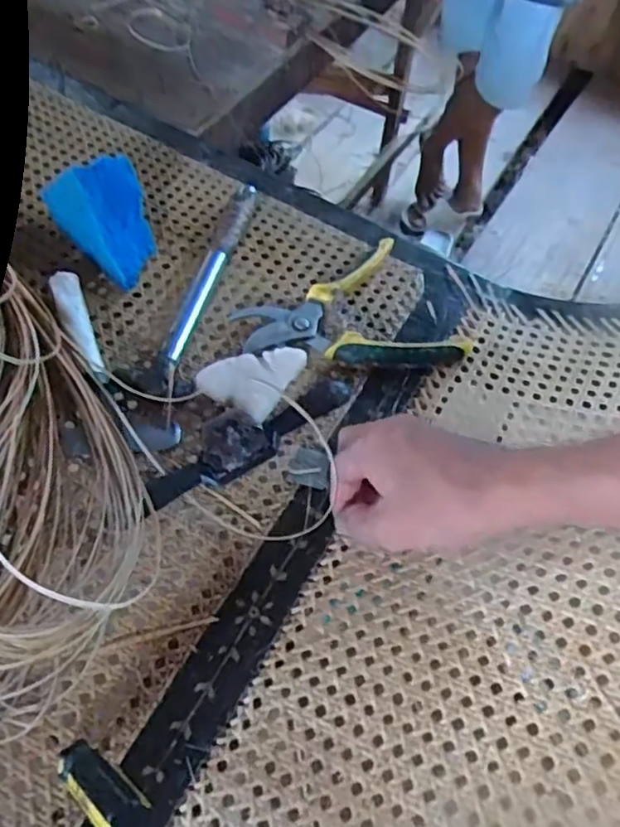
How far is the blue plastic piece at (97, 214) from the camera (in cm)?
54.1
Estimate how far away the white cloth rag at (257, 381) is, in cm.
50.2
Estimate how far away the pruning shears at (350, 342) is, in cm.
53.8
